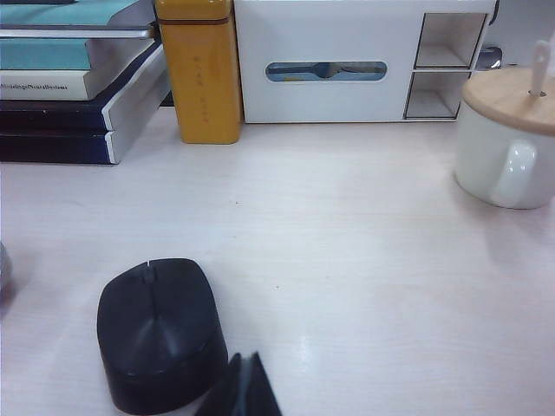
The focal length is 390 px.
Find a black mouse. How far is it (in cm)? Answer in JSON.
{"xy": [160, 331], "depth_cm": 19.8}
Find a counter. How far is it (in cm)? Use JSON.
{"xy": [347, 261], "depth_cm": 27.7}
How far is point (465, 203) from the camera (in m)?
0.328
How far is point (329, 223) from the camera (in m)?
0.309
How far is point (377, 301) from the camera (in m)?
0.250
